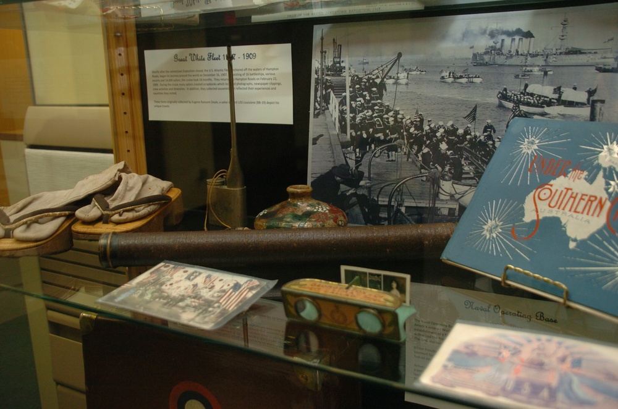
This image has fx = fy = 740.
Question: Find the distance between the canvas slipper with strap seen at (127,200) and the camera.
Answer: 0.900 m

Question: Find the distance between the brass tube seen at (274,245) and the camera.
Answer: 0.798 m

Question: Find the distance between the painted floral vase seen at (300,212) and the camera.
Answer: 0.854 m

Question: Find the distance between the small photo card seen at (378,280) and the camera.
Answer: 0.714 m

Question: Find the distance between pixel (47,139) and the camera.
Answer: 1.094 m

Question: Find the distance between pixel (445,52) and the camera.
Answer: 0.851 m

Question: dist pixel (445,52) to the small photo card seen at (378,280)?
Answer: 0.299 m

